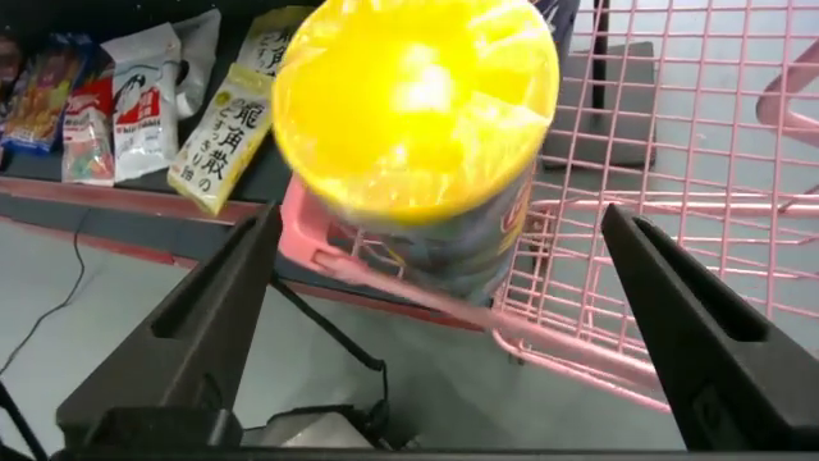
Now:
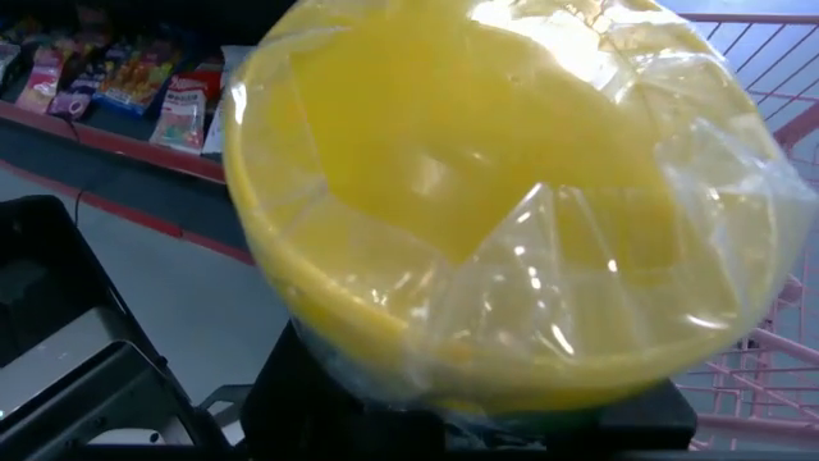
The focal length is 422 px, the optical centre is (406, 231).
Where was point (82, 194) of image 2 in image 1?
[77, 235]
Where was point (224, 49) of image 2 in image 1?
[106, 46]
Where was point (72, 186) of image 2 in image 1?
[66, 230]
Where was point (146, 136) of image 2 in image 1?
[59, 175]
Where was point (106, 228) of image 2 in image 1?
[110, 266]
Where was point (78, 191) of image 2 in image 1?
[73, 233]
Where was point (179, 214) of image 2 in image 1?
[166, 239]
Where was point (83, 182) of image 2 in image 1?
[75, 224]
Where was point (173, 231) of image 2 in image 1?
[165, 258]
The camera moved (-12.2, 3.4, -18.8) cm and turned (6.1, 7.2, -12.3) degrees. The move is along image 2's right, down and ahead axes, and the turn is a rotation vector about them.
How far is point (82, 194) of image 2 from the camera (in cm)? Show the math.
Match in image 1: (77, 235)
Lens distortion: small
Without the rotation = (77, 235) rotated by (-6.1, -7.2, 12.3) degrees = (-14, 198)
Disparity in x = -14 − 82 = -96 px
Pixels from centre = -14 − 406 = -420 px
Depth = (focal length × move right − pixels from centre × move ahead) ÷ disparity = (422 × (-12.2) − (-420) × (-18.8)) ÷ (-96) = (-5148.4 − 7896) ÷ (-96) = -13044.4 ÷ (-96) = 135.9 cm
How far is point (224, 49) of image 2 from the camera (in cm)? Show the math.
Match in image 1: (106, 46)
Lens distortion: small
Without the rotation = (106, 46) rotated by (-6.1, -7.2, 12.3) degrees = (83, 15)
Disparity in x = 83 − 224 = -141 px
Pixels from centre = 83 − 406 = -323 px
Depth = (focal length × move right − pixels from centre × move ahead) ÷ disparity = (422 × (-12.2) − (-323) × (-18.8)) ÷ (-141) = (-5148.4 − 6072.4) ÷ (-141) = -11220.8 ÷ (-141) = 79.6 cm
